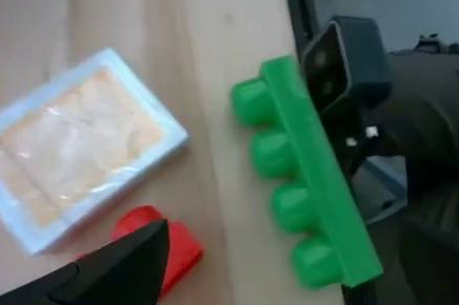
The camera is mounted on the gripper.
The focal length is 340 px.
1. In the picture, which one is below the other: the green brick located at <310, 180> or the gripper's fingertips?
The gripper's fingertips
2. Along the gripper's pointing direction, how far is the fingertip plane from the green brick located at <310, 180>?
7 cm
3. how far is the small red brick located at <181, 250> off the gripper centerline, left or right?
Left 5 cm
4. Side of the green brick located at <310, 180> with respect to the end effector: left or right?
Right
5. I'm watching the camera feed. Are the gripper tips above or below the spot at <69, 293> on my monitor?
Above
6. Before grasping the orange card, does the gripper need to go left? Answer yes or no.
Yes
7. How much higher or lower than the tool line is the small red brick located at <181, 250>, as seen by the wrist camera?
Down 4 cm
